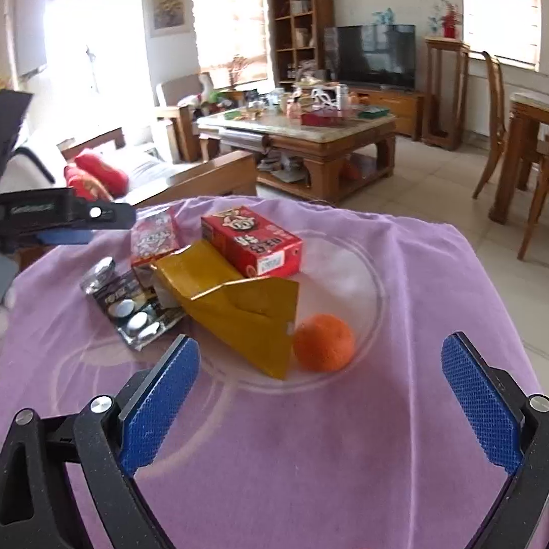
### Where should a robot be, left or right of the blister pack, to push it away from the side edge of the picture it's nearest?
left

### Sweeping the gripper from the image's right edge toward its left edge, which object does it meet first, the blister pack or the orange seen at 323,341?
the orange

